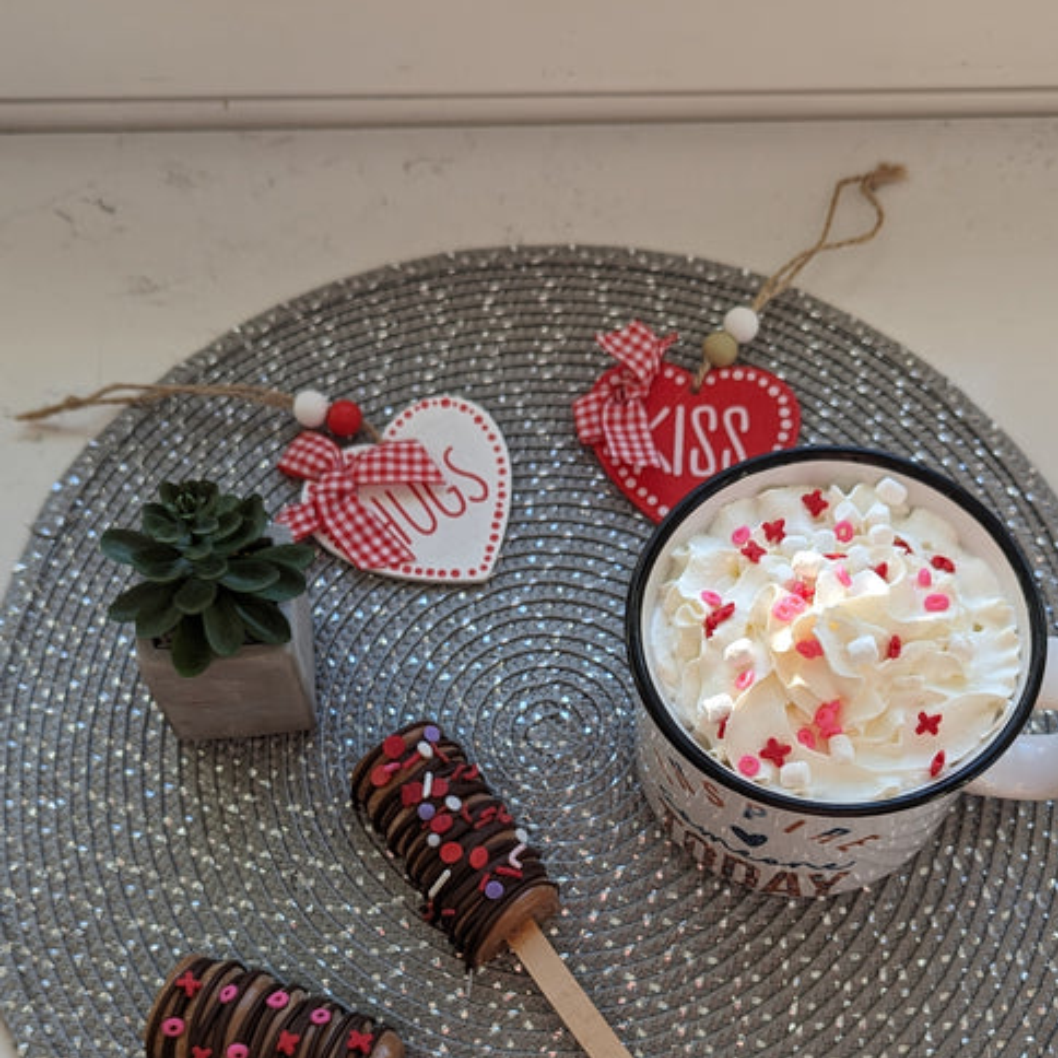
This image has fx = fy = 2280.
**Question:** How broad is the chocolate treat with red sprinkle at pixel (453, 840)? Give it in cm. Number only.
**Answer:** 4

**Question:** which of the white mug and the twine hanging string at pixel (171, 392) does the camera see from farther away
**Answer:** twine hanging string

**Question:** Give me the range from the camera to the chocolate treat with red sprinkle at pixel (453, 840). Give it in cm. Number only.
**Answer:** 69

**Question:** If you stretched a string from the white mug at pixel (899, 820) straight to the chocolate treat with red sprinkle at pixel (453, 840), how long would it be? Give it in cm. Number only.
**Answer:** 14

